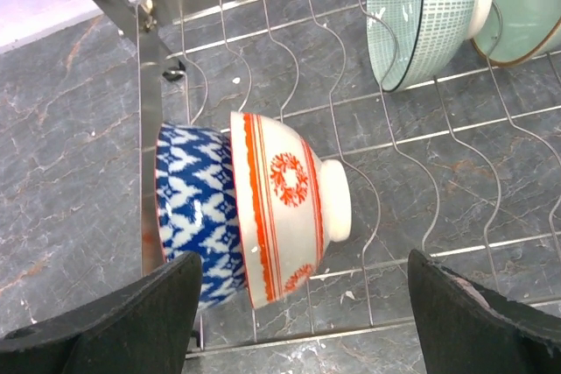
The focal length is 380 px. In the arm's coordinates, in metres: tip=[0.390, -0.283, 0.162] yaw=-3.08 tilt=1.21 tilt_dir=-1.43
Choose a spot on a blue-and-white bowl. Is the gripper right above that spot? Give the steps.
Blue-and-white bowl: pixel (194, 184)
Spot straight below the gripper: (344, 295)
Offset right in the picture ≈ -0.052 m
Offset up in the picture ≈ 0.037 m
Picture right, in the arm's axes = (cos(yaw), sin(yaw)) = (cos(-3.08), sin(-3.08)) = (-0.998, -0.062)
Picture up, in the arm's axes = (-sin(yaw), cos(yaw)) = (0.062, -0.998)
Move = offset right × picture right + offset up × picture up = -0.052 × (-0.998, -0.062) + 0.037 × (0.062, -0.998) = (0.054, -0.034) m
New position = tip + move = (0.390, -0.283) + (0.054, -0.034) = (0.444, -0.317) m
Distance to move = √(0.054² + (-0.034)²) = 0.064 m
Lined up (within 0.02 m)? 0.064 ≥ 0.02, so no
